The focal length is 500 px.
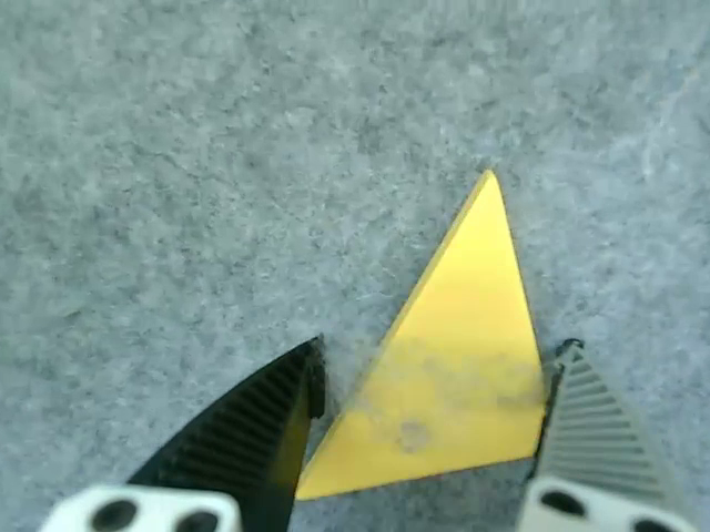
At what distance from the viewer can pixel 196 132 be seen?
102 mm

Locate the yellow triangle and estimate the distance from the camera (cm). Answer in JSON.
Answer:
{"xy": [443, 366], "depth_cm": 10.8}

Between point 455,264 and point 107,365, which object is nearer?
point 455,264

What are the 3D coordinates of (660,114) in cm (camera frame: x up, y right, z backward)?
(2.9, 5.9, -9.6)

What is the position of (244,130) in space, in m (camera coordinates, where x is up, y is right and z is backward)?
(0.028, -0.022, -0.102)

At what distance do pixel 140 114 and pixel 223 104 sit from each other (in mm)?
17

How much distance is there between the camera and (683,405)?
0.114 meters

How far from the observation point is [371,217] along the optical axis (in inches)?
4.16

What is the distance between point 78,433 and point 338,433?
0.226 feet

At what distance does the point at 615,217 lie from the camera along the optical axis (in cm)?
10.3

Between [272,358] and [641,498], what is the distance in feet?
0.253

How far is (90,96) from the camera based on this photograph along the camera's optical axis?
0.101 m

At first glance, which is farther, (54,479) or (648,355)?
(54,479)

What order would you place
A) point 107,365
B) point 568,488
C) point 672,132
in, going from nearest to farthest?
1. point 568,488
2. point 672,132
3. point 107,365

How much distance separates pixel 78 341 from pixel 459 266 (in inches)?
3.61

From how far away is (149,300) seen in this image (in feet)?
0.380

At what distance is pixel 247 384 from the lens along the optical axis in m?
0.103

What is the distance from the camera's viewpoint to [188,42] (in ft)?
0.317
